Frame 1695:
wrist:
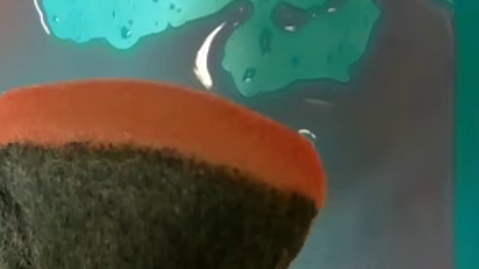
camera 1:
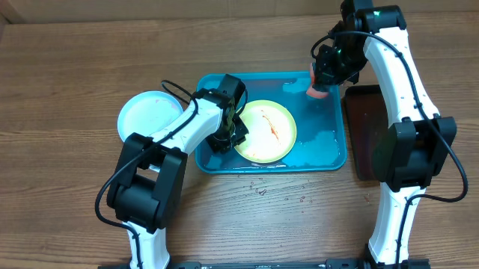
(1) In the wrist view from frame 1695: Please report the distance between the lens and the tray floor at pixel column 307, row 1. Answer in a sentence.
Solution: Measured from the camera, the tray floor at pixel column 307, row 1 is 0.19 metres away.
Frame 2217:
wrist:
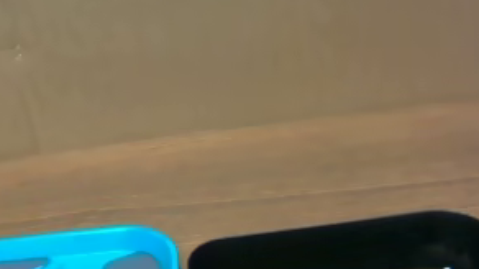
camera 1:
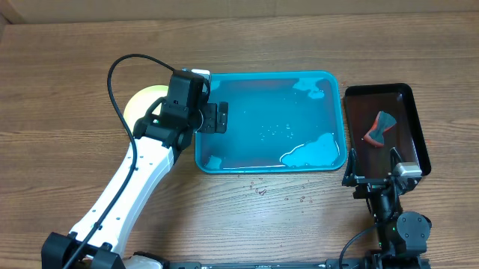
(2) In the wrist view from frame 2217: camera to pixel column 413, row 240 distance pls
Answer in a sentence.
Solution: The photo places pixel column 413, row 240 at a depth of 0.39 metres.
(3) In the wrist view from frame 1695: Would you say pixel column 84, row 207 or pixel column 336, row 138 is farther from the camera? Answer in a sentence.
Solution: Looking at pixel column 84, row 207 and pixel column 336, row 138, the one further back is pixel column 336, row 138.
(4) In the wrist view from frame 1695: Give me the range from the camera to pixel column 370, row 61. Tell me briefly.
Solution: Pixel column 370, row 61 is at a depth of 0.20 metres.
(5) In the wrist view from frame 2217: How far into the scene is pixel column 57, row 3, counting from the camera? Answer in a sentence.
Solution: The distance between the camera and pixel column 57, row 3 comes out to 0.56 metres.
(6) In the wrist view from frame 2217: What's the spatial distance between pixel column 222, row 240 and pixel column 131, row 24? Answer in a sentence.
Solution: distance from pixel column 222, row 240 to pixel column 131, row 24 is roughly 0.31 metres
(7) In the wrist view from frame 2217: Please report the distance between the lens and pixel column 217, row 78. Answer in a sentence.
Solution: By my estimate, pixel column 217, row 78 is 0.61 metres from the camera.
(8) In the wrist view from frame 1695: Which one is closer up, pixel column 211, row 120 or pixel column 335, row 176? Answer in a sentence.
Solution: Comparing how far pixel column 211, row 120 and pixel column 335, row 176 are from the camera, the nearer is pixel column 211, row 120.
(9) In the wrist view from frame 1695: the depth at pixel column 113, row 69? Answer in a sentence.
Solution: From where the picture was taken, pixel column 113, row 69 is about 0.21 metres away.
